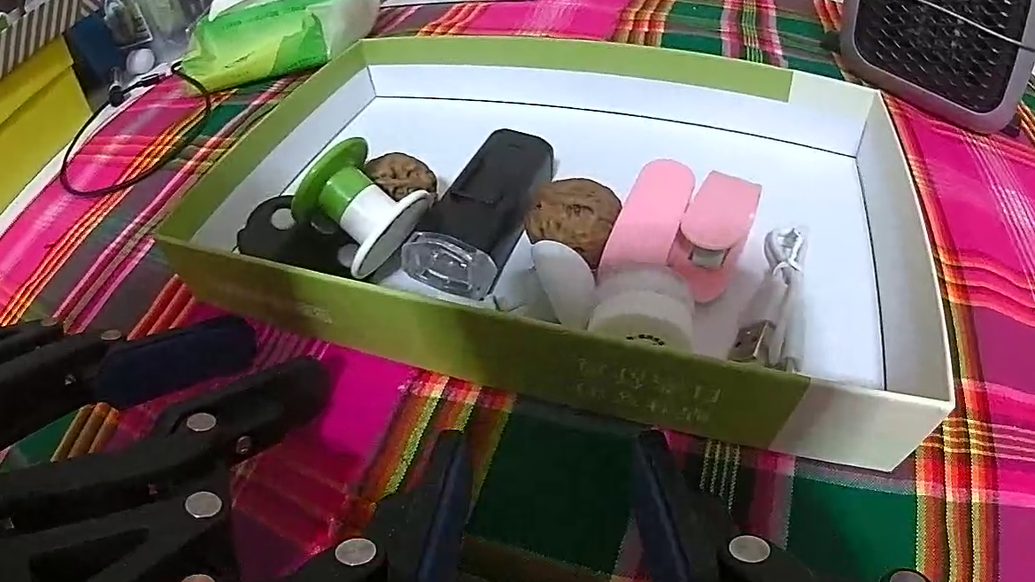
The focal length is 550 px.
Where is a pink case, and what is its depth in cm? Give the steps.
Position in the image: (718, 221)
Endpoints: (680, 224), (740, 248)
Size in the image = √((740 - 680)² + (248 - 224)²) = 65 px
Actual size ≈ 1.8 cm
Depth = focal length · actual size / size in the image = 550 · 1.8 / 65 = 15.2 cm
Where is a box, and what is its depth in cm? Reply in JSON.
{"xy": [851, 293], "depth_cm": 15.8}
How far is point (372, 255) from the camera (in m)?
0.151
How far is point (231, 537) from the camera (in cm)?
8.0
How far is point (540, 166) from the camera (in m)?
0.186
